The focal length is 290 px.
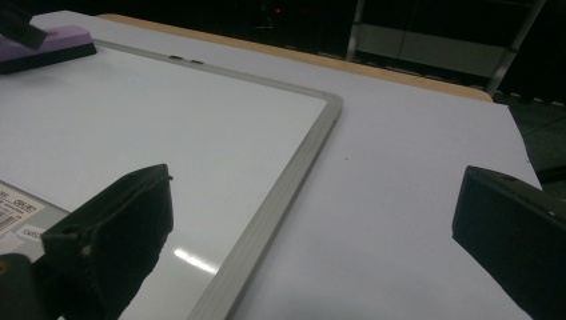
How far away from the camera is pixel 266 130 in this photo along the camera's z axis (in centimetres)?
27.5

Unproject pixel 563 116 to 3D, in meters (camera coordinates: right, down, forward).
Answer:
(1.728, -0.265, 1.772)

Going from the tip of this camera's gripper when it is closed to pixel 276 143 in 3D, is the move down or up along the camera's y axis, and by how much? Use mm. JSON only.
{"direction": "up", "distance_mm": 21}

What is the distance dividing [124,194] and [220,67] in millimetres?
362

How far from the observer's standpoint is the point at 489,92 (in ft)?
4.915

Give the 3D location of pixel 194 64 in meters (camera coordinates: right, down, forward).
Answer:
(-0.115, -0.124, 0.376)

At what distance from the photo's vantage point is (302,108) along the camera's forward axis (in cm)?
31.0

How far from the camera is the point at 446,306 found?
0.525 ft

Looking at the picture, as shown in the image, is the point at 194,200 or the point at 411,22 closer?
the point at 194,200

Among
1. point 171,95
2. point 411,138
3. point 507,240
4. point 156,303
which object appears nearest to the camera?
point 507,240

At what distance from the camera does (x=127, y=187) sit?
0.232 feet

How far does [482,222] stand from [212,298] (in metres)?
0.128

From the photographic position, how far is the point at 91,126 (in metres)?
0.263

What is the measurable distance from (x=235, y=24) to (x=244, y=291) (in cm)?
176.4

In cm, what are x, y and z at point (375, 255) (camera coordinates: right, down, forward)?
(5.9, 6.0, 18.3)

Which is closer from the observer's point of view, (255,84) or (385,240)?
(385,240)

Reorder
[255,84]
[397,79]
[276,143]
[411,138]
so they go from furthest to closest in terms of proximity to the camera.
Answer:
[397,79]
[255,84]
[411,138]
[276,143]

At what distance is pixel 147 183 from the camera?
0.243ft

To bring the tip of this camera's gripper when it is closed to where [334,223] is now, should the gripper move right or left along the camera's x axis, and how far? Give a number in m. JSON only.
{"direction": "right", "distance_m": 0.027}

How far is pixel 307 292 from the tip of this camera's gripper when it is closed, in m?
0.084

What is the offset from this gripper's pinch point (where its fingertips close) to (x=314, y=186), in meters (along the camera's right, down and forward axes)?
(0.016, 0.014, 0.116)

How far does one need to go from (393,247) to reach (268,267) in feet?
0.269

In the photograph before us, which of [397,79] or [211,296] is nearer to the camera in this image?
[211,296]

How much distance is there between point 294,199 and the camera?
214 millimetres

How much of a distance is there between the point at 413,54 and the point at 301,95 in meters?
1.508

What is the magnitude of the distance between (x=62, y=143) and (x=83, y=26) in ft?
1.305

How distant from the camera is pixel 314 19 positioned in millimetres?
1788
